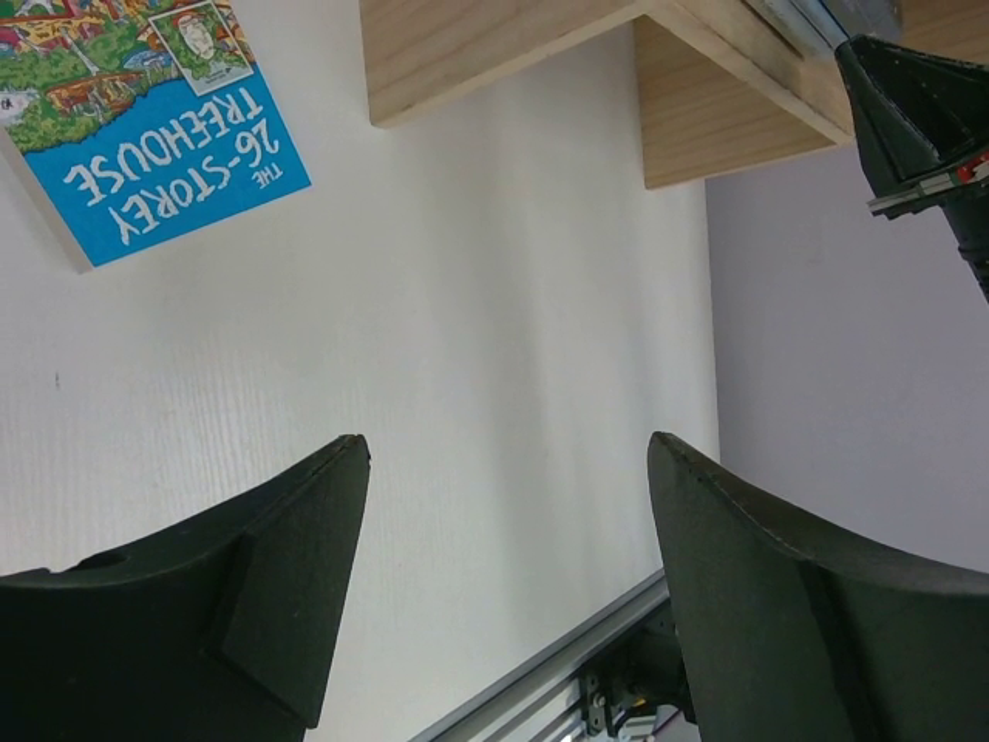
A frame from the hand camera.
L/R offset to the book located at <146, 127> from the tips in meters? Round it.
Answer:
left: 0.17m
how far till the fingertips are even with the book located at <146, 127>
Measure in meters. Round it.
Answer:
0.19m
